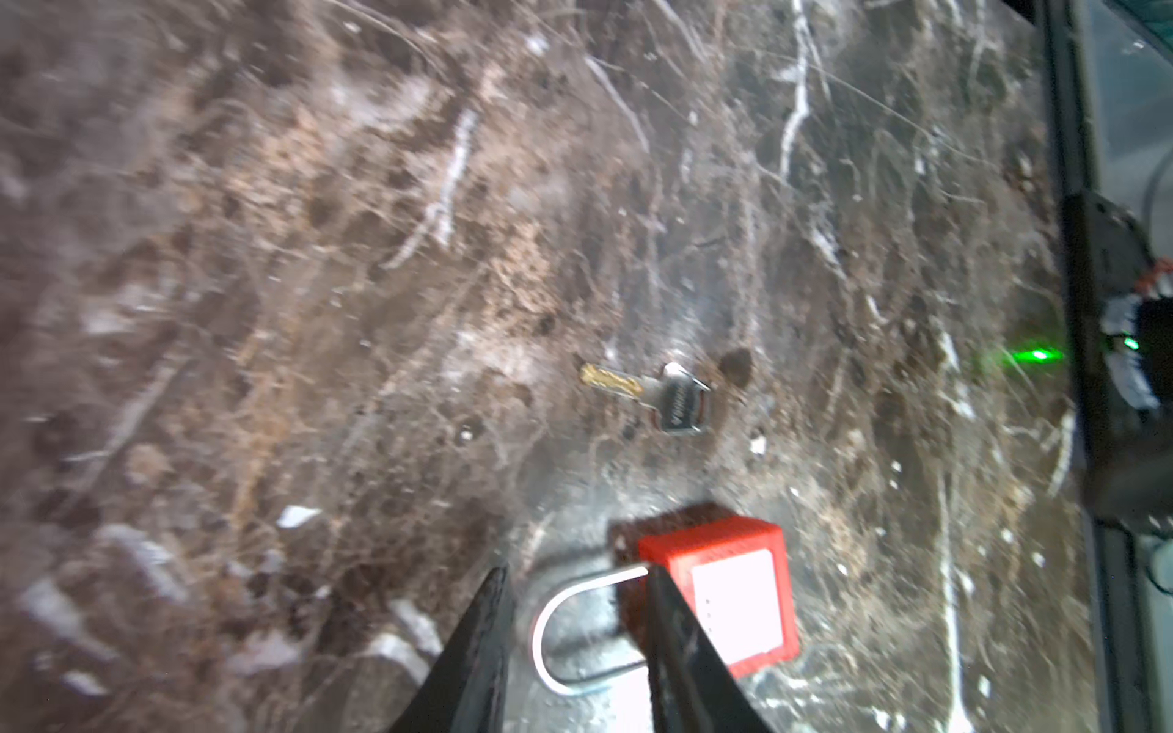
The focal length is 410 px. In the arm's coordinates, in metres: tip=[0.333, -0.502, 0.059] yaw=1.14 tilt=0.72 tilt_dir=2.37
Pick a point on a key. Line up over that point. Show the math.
Key: at (674, 395)
Going straight down, the gripper lands at: (536, 551)
Gap right in the picture ≈ 0.051 m
Gap up in the picture ≈ 0.047 m
Picture right, in the arm's axes = (cos(yaw), sin(yaw)) = (cos(1.14), sin(1.14)) = (0.418, 0.909)
Picture up, in the arm's axes = (-sin(yaw), cos(yaw)) = (-0.909, 0.418)
Move = gap right × picture right + gap up × picture up = 0.051 × (0.418, 0.909) + 0.047 × (-0.909, 0.418) = (-0.021, 0.066) m
Target = tip + move = (0.333, -0.502) + (-0.021, 0.066) = (0.312, -0.436) m
Length of the move = √((-0.021)² + 0.066²) = 0.069 m
Lined up to begin with (within 0.02 m)? 0.069 ≥ 0.02, so no
